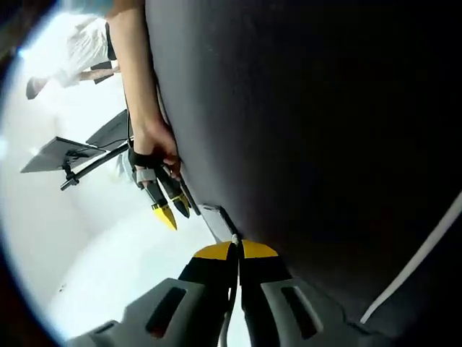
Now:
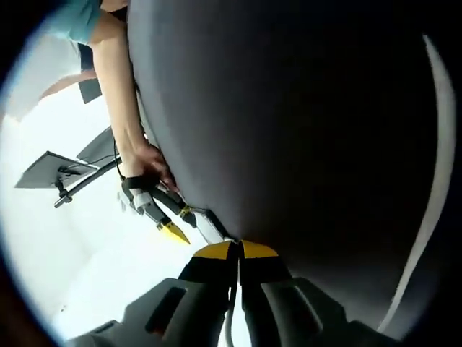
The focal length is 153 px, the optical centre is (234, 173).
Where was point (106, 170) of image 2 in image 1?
[116, 154]
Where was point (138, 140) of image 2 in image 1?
moved
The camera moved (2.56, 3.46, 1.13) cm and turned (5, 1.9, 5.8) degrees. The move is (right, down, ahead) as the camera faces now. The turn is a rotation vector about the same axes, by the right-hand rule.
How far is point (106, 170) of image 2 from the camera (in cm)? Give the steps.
Match in image 1: (116, 154)
Lens distortion: too large to triangulate
Depth: about 57.8 cm
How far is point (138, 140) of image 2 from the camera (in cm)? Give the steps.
Match in image 1: it moved, so can't triangulate
Depth: about 22.7 cm
